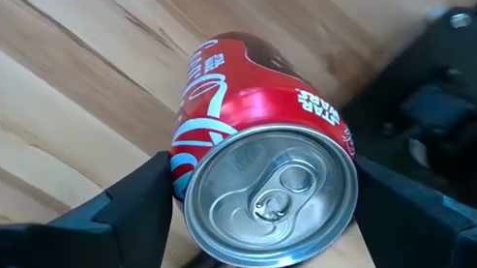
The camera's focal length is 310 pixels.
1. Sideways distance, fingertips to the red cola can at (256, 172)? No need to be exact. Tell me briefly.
It comes to 6 millimeters to the left.
